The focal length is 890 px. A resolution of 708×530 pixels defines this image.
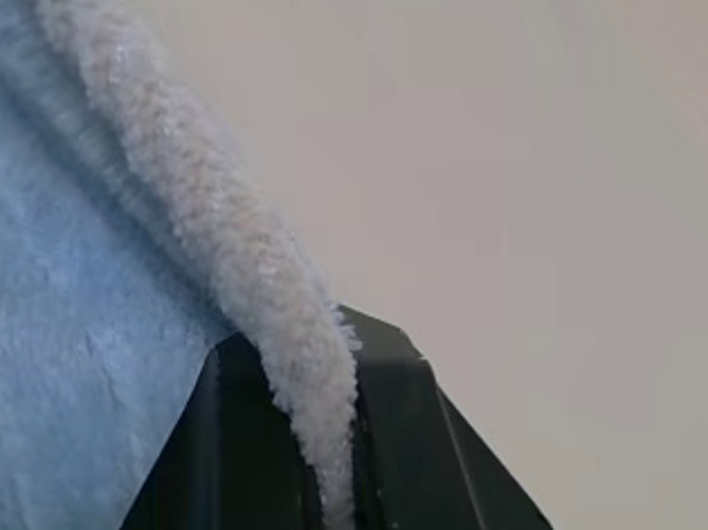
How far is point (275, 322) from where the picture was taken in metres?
0.075

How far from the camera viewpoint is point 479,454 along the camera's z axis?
71 millimetres

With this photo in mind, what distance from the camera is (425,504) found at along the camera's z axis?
0.065 metres

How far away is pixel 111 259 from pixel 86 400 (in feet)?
0.049

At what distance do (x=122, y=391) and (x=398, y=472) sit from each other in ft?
0.114

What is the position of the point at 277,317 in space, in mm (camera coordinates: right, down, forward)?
(-7, 4, 75)

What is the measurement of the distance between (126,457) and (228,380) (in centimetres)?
2.2

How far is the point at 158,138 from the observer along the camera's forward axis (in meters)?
0.085

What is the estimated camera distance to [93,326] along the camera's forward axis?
0.089 metres

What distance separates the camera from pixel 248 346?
75 mm

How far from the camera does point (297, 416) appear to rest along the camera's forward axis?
0.229 ft

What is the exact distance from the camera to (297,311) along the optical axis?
7.6 centimetres

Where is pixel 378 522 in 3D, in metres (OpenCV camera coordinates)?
(0.002, 0.018, 0.064)

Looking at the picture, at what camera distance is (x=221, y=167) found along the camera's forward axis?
0.275ft

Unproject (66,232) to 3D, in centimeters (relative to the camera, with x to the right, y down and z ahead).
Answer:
(-3.0, -0.4, 9.1)

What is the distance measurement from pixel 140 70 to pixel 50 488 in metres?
0.042
